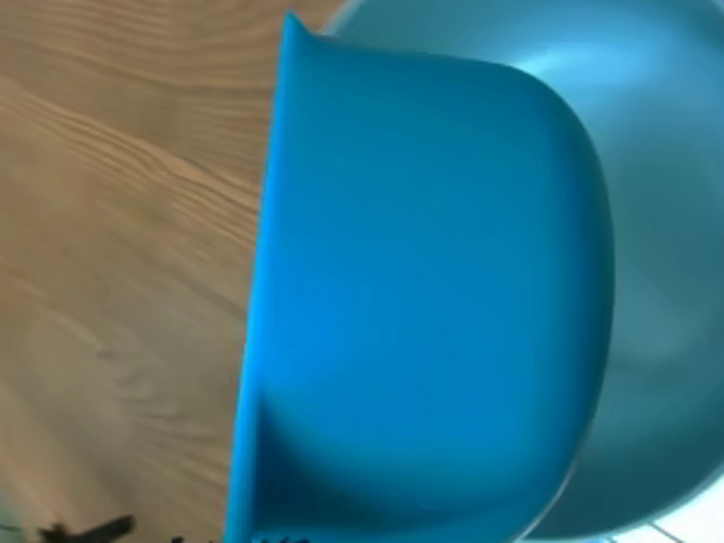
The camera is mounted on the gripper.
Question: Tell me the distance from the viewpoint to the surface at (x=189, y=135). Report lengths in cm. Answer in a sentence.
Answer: That's 46.6cm.

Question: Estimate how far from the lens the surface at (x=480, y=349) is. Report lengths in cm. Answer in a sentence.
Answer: The camera is 9.5cm from the surface at (x=480, y=349).

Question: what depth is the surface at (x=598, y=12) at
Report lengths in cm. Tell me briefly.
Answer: 23.6cm, roughly.

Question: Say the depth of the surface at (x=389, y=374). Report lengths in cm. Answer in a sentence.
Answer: It's roughly 9.2cm from the lens.

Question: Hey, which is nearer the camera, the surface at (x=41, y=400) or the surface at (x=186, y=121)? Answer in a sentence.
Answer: That would be the surface at (x=186, y=121).

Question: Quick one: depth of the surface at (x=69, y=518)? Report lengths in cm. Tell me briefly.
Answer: Roughly 62.4cm.

